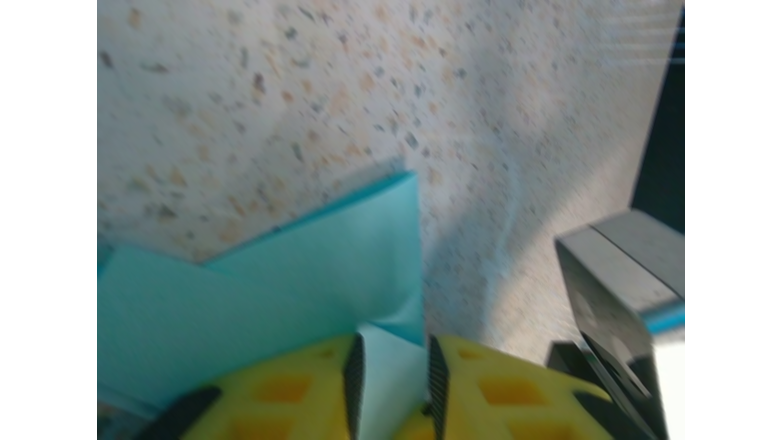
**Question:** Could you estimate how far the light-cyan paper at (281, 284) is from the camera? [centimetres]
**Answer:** ~7.2 centimeters

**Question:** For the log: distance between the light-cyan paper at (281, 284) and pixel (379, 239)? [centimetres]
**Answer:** ~2.7 centimeters

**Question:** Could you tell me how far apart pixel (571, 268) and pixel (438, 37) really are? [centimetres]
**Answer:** ~7.1 centimeters

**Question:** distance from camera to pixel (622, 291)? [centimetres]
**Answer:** ~7.4 centimeters

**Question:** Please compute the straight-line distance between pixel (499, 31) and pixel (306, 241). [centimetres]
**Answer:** ~9.3 centimeters

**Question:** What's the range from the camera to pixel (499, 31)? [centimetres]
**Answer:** ~11.4 centimeters

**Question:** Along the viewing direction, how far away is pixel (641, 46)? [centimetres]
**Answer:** ~28.6 centimeters

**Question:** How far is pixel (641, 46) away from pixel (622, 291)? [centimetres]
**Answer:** ~30.4 centimeters

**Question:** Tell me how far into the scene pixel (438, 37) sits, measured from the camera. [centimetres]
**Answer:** ~9.2 centimeters

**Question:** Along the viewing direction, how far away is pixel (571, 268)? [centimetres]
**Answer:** ~9.7 centimeters

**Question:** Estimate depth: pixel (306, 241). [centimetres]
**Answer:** ~7.4 centimeters

